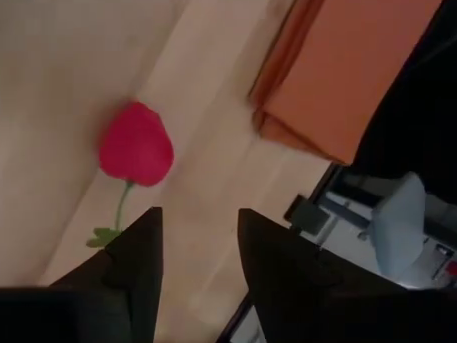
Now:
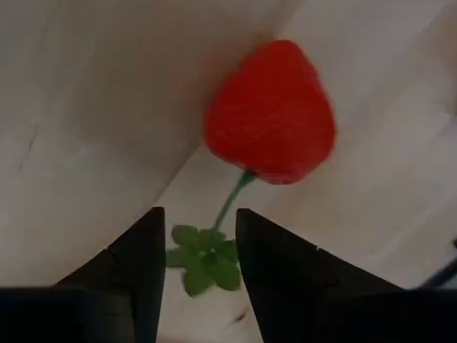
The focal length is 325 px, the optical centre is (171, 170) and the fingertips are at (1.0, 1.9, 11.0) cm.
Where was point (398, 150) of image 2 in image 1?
[225, 159]
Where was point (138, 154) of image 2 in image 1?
[58, 179]
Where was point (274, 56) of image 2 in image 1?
[133, 110]
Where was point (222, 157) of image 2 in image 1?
[111, 175]
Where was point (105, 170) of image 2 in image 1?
[37, 194]
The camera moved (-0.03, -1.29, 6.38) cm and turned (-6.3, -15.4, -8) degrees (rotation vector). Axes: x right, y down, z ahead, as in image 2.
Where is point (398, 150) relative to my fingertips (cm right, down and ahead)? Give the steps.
Same point in image 1: (225, 159)
Lens distortion: small
Corrected for the turn = (225, 159) rotated by (6.3, 15.4, 8) degrees = (326, 135)
Shift in x = 326 − 398 = -72 px
Pixels from centre = 326 − 171 = 155 px
Depth = (focal length × move right − pixels from centre × move ahead) ÷ shift = (325 × (-0.03) − 155 × 6.38) ÷ (-72) = (-9.75 − 988.9) ÷ (-72) = -998.65 ÷ (-72) = 13.9 cm
Right of the camera ≈ 9.9 cm
Down from the camera ≈ -0.9 cm
From the fingertips = (right, down, depth) − fingertips = (9.9, -0.9, 13.9) − (1.0, 1.9, 11.0) = (8.9, -2.8, 2.9) cm
Between the fingers? no
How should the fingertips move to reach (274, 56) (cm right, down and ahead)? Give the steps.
Same point in image 1: (133, 110)
Lens distortion: small
Corrected for the turn = (133, 110) rotated by (6.3, 15.4, 8) degrees = (233, 73)
Shift in x = 233 − 274 = -41 px
Pixels from centre = 233 − 171 = 62 px
Depth = (focal length × move right − pixels from centre × move ahead) ÷ shift = (325 × (-0.03) − 62 × 6.38) ÷ (-41) = (-9.75 − 395.56) ÷ (-41) = -405.31 ÷ (-41) = 9.9 cm
Right of the camera = (x − centre x) × depth ÷ focal length = (274 − 171) × 9.9 ÷ 325 = 3.1 cm
Down from the camera = (y − centre y) × depth ÷ focal length = (56 − 170) × 9.9 ÷ 325 = -3.5 cm
From the fingertips = (right, down, depth) − fingertips = (3.1, -3.5, 9.9) − (1.0, 1.9, 11.0) = (2.1, -5.4, -1.1) cm
Between the fingers? no
